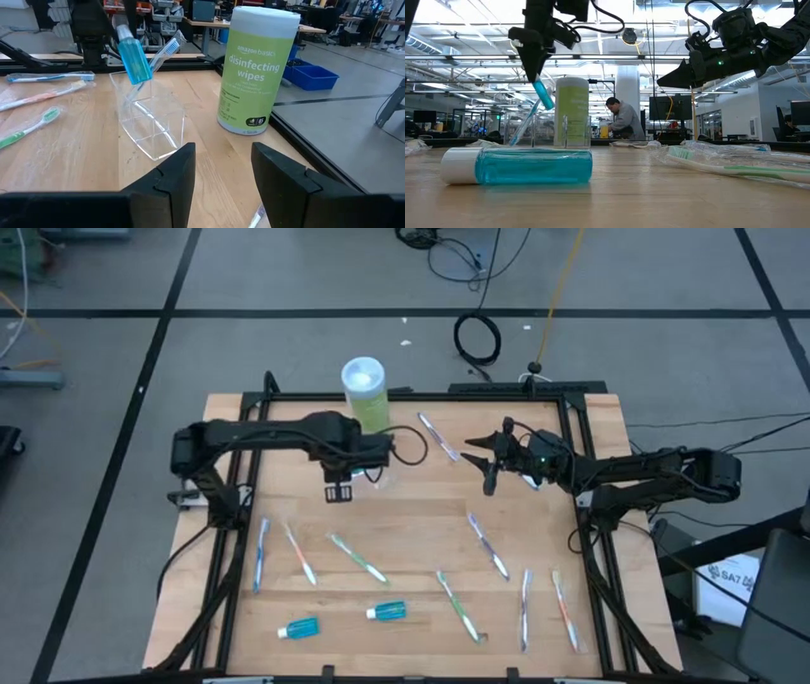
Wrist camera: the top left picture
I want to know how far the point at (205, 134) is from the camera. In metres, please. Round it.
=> 0.38 metres.
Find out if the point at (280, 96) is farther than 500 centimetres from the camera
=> No.
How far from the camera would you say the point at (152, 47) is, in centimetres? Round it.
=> 210 centimetres.
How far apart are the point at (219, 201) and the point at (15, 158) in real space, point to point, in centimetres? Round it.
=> 30 centimetres.
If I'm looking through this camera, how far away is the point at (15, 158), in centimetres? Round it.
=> 29 centimetres.
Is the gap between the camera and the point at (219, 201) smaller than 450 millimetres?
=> Yes.
